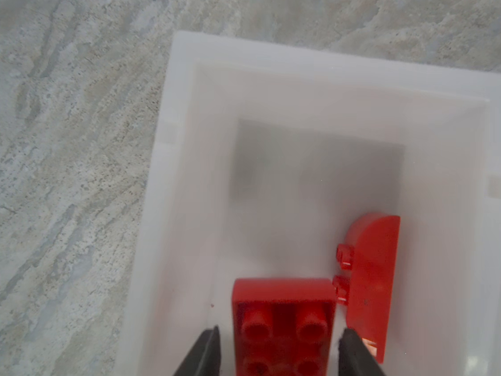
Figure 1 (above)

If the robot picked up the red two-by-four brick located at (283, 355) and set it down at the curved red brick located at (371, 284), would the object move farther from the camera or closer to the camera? farther
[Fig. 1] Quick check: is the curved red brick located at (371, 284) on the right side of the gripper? Yes
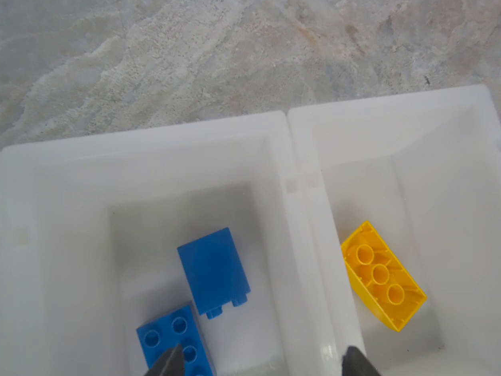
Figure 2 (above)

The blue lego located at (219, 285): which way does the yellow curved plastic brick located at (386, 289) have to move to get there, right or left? left
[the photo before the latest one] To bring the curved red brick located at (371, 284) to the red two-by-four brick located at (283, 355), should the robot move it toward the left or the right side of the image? left
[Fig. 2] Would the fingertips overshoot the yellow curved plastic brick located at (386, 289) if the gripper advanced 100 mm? Yes
